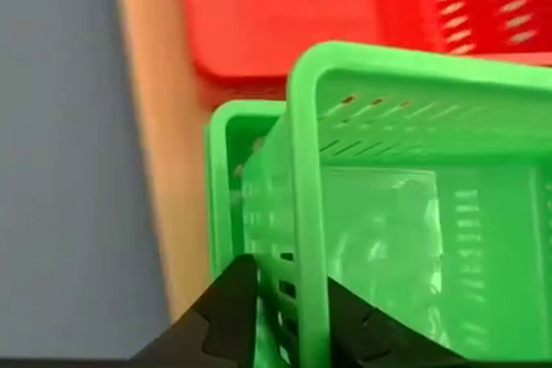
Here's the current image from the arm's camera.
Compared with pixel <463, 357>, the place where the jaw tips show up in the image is higher.
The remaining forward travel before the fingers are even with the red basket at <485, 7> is 11.8 centimeters.
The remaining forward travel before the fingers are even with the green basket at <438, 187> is 6.0 centimeters.
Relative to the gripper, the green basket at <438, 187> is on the right.
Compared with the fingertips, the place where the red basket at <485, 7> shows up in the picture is higher.
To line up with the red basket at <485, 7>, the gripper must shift right.
